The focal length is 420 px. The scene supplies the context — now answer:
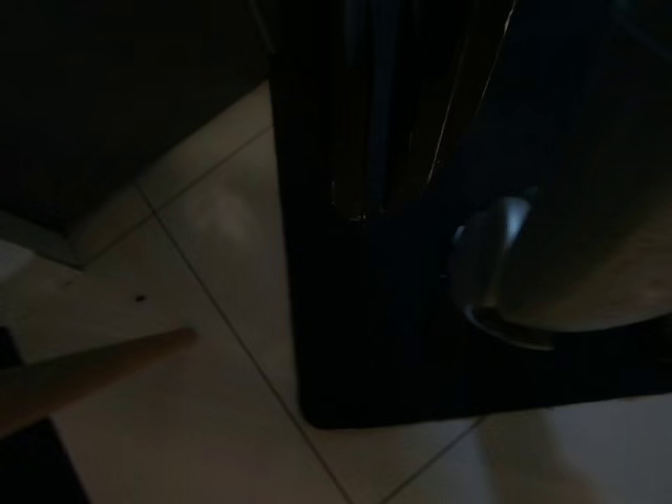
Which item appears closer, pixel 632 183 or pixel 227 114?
pixel 632 183

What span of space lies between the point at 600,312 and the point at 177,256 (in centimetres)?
63.0

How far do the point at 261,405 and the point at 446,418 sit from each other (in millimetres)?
258

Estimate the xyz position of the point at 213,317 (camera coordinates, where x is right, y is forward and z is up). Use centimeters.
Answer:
(-19.3, 65.2, -9.6)

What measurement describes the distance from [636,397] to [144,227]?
78.8 cm

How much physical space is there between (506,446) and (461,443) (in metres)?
0.057

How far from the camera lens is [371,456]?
56.6 cm

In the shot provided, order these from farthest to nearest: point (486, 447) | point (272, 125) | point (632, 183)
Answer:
1. point (272, 125)
2. point (486, 447)
3. point (632, 183)

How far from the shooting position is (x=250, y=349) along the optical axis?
0.628 m

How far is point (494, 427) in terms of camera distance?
21.91 inches

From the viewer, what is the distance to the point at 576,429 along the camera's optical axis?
0.541 metres

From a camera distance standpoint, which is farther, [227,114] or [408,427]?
[227,114]

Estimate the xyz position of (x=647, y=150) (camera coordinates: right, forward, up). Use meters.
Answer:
(0.112, 0.152, 0.038)

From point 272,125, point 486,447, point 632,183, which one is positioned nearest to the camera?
point 632,183

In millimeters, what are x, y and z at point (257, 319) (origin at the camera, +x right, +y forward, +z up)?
(-121, 639, -97)

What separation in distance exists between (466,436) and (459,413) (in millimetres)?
30

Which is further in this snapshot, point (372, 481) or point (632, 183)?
point (372, 481)

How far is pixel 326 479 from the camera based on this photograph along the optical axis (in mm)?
559

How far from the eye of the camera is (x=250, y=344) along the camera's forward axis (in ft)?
2.068

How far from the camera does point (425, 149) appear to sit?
0.246 feet

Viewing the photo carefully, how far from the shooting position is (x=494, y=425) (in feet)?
1.829

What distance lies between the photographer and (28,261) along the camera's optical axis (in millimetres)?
701

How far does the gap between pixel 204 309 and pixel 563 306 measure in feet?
1.785
